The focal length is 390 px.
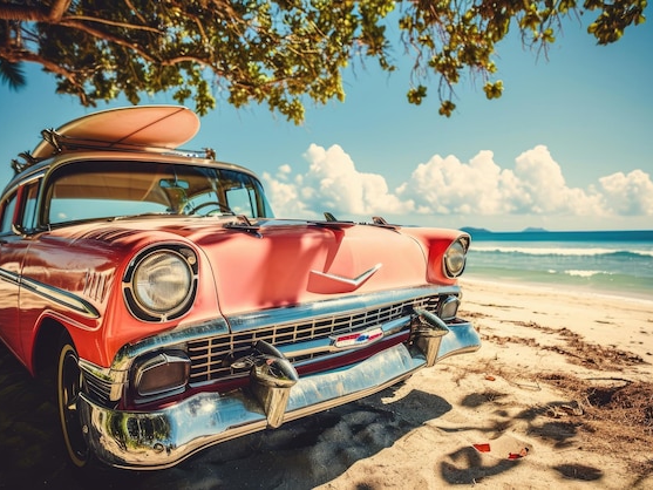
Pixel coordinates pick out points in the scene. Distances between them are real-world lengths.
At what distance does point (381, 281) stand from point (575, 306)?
6.92 m

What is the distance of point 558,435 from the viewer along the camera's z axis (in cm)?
215

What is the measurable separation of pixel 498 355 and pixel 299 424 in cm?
227

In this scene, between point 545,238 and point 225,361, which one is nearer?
point 225,361

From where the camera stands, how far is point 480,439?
214 centimetres

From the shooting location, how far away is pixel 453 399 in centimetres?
268

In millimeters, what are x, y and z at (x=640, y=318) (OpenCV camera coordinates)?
(5116, 1194, 6175)

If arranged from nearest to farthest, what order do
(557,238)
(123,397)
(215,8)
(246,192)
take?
(123,397) → (246,192) → (215,8) → (557,238)

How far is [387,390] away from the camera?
9.34ft

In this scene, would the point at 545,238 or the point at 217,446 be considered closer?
the point at 217,446

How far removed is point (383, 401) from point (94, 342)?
188 cm

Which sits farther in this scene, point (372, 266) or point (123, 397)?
point (372, 266)

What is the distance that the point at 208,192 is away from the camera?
9.55 ft

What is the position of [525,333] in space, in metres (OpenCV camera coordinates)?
(2.44, 1.09, 4.68)

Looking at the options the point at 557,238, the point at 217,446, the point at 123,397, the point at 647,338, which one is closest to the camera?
the point at 123,397

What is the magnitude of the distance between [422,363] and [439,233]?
0.91m

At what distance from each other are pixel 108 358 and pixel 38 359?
44.1 inches

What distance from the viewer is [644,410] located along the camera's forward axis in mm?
2330

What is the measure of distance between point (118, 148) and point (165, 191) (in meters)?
0.72

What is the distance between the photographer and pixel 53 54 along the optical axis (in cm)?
749

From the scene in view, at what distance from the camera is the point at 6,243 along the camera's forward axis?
288cm

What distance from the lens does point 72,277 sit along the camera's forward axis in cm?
170

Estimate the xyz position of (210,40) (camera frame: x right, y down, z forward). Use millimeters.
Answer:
(-1981, -3498, 6662)
